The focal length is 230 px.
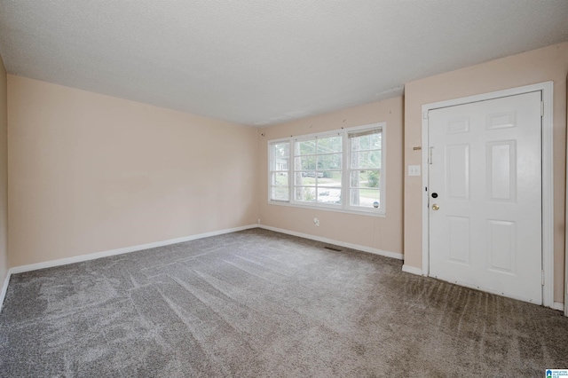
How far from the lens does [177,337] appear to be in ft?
6.28

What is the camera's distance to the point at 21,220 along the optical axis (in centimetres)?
318

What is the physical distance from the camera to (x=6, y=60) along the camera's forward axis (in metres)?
2.69

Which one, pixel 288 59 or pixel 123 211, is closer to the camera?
pixel 288 59

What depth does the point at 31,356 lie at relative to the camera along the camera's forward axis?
1706 millimetres

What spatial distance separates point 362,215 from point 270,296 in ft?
7.94

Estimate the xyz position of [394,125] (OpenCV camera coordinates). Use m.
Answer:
(1.83, -1.05, 3.86)

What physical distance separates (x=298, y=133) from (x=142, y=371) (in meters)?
4.70

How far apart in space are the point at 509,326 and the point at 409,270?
124 centimetres

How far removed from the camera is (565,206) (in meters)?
2.27

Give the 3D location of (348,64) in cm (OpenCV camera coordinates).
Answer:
(76, -147, 276)

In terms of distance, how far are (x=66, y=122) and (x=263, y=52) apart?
3.23 metres

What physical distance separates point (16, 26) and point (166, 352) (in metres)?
3.07

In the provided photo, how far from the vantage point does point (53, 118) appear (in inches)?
134

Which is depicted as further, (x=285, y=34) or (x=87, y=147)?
(x=87, y=147)

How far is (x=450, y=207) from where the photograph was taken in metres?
2.97

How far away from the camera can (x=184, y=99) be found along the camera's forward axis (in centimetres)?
398

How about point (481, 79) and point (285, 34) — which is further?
point (481, 79)

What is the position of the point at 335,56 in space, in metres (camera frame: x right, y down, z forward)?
(0.57, -1.47, 2.59)

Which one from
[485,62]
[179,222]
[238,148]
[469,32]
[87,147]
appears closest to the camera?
[469,32]

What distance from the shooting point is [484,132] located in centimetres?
272

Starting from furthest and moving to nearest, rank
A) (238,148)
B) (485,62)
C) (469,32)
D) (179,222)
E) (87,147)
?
(238,148) > (179,222) > (87,147) > (485,62) > (469,32)

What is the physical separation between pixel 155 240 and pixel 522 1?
5540mm
